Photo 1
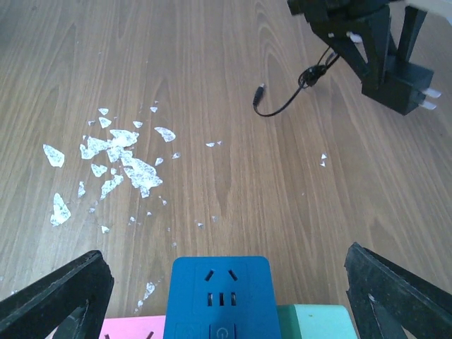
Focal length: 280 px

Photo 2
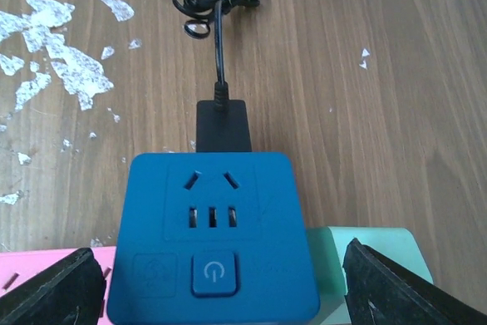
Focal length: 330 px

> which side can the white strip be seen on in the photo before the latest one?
Left
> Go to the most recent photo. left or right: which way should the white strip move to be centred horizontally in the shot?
Right
